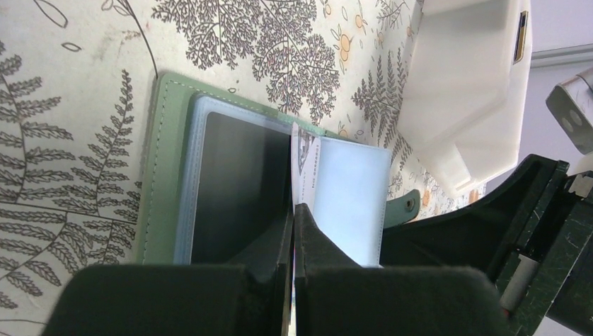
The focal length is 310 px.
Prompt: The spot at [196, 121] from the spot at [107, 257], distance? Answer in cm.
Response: Roughly 5.6 cm.

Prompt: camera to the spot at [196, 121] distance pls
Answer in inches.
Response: Roughly 4.6 in.

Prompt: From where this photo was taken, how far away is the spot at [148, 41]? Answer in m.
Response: Roughly 0.105 m.

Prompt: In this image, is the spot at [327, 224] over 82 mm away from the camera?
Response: Yes.

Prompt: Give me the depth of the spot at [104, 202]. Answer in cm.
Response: Roughly 9.8 cm.

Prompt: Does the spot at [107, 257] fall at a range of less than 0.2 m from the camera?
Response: Yes.

